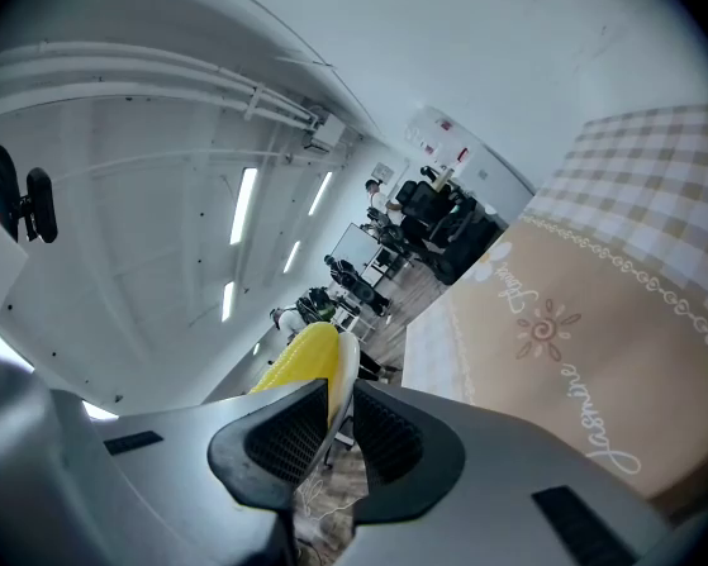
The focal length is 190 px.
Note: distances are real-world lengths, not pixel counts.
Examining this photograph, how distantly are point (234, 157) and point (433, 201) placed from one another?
9.539ft

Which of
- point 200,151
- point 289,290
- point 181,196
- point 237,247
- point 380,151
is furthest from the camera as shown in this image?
point 289,290

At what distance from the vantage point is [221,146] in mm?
1900

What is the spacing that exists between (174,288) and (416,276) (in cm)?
444.4

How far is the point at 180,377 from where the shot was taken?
3.083 m

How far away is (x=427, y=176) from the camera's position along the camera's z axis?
11.587 ft

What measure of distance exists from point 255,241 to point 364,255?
8.331 feet

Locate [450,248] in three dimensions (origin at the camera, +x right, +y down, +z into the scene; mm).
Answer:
(685, -243, 1269)

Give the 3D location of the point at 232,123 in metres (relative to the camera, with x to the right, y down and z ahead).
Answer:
(-1.582, -2.133, 1.792)

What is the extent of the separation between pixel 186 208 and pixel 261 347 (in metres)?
3.722

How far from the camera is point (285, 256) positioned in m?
5.095

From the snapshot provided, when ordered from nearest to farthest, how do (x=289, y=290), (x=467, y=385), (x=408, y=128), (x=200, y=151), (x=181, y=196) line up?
(x=467, y=385), (x=408, y=128), (x=200, y=151), (x=181, y=196), (x=289, y=290)

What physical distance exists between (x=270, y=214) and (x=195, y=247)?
1.782m

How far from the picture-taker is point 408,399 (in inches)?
3.00

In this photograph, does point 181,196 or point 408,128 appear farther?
point 181,196

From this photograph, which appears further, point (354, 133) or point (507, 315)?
point (354, 133)

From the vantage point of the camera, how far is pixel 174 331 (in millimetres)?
3053

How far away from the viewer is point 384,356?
2540 mm

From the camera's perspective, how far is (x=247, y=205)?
2325 mm

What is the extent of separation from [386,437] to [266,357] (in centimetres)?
527.9

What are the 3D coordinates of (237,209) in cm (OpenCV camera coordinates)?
(-156.3, -100.0, 221.7)

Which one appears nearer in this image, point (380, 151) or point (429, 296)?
point (429, 296)

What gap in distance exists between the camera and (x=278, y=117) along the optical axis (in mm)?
1696
